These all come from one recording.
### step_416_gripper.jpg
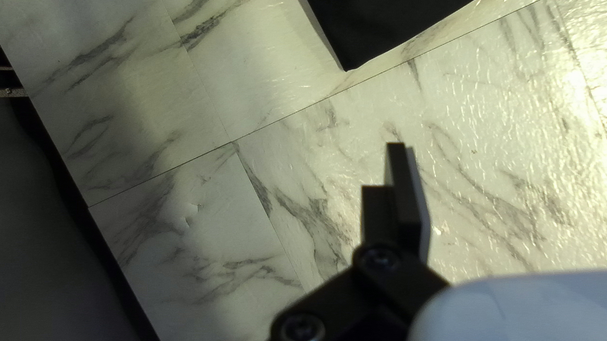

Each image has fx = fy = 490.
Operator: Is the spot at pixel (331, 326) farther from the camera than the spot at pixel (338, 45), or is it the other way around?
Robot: The spot at pixel (338, 45)
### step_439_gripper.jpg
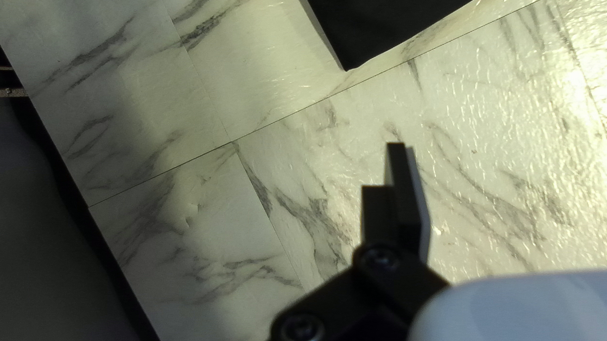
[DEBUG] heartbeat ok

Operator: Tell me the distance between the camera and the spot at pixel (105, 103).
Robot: 47.7 cm
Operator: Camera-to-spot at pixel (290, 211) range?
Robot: 46.9 cm
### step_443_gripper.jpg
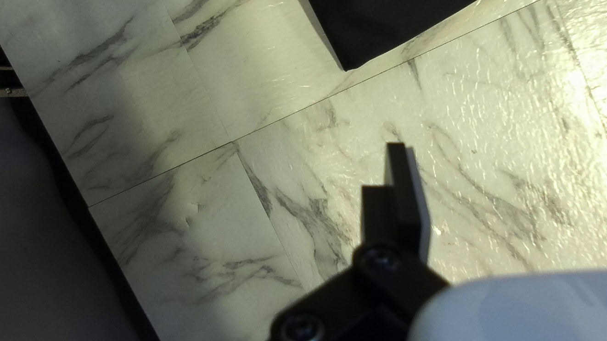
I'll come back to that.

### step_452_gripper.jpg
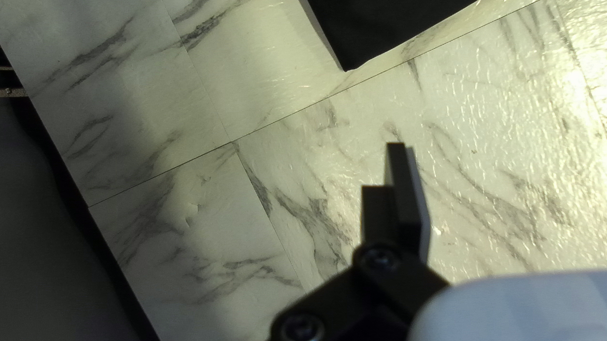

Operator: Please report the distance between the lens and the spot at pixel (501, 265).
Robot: 44.9 cm
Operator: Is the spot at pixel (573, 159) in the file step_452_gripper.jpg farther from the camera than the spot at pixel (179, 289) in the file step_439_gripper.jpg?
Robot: No
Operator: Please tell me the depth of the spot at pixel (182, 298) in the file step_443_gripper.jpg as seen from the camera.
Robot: 49.6 cm
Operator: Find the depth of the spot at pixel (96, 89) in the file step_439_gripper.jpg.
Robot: 47.6 cm
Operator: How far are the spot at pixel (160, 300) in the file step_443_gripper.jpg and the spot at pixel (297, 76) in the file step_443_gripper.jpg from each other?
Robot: 25.3 cm
